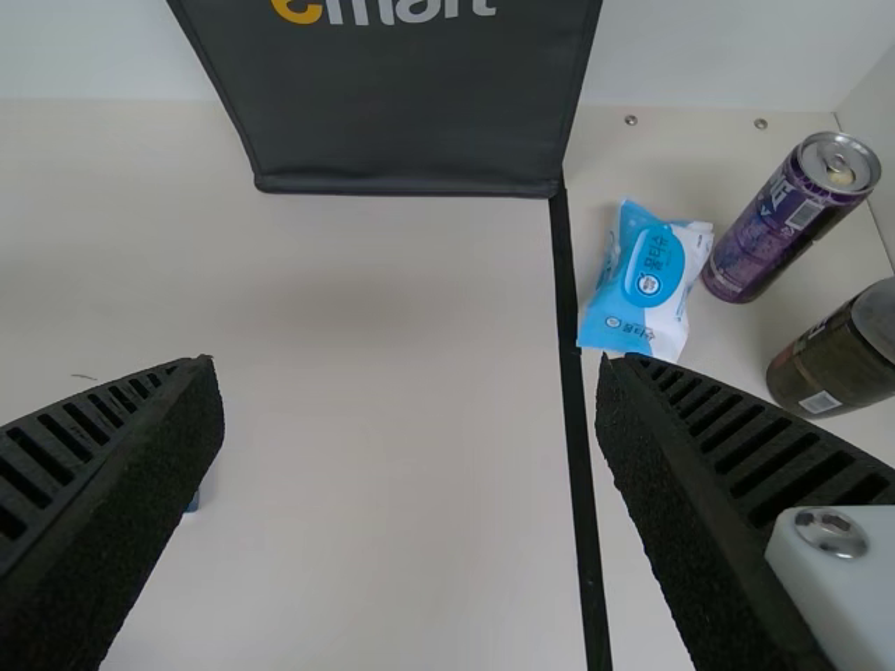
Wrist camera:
Query: Can the hand, opened 3 cm, get around the purple can seen at (828, 175)?
A) Yes
B) No
Result: B
Query: distance from camera to the black strip seen at (561, 231)?
A) 28.0 cm
B) 53.2 cm
Result: B
Query: Give the 3D distance separating the purple can seen at (828, 175) and the black strip seen at (561, 231).
A) 35.7 cm
B) 58.1 cm
C) 94.6 cm
D) 22.0 cm
Result: D
